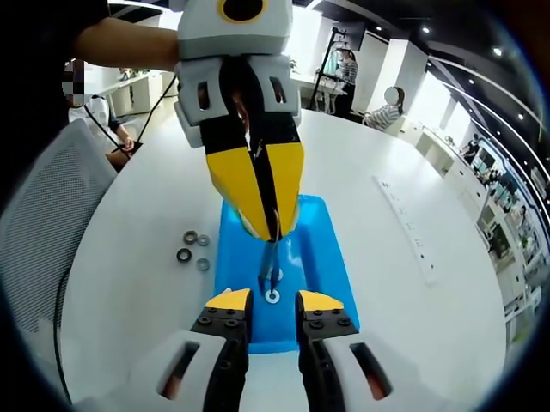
What distance is there between the blue container seen at x=321, y=249 and the washer seen at x=272, y=296? Report lengths in centimeters. Round it. Number only.
8
Is the blue container seen at x=321, y=249 less than 30cm out from the lens?
Yes
Work out how far point x=138, y=301 is from point x=305, y=89. Report lengths in centimeters. Round it. Number only.
295
